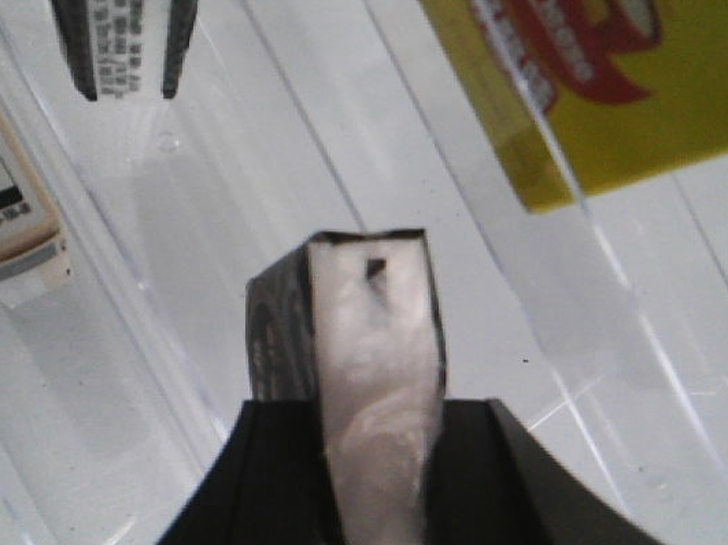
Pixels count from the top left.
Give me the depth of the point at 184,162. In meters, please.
0.252 meters
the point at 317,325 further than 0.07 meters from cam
yes
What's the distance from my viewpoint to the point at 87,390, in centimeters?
23.0 centimeters
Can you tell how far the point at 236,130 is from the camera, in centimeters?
26.2 centimeters
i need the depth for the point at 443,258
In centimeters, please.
29.0 centimeters
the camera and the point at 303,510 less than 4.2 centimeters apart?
no
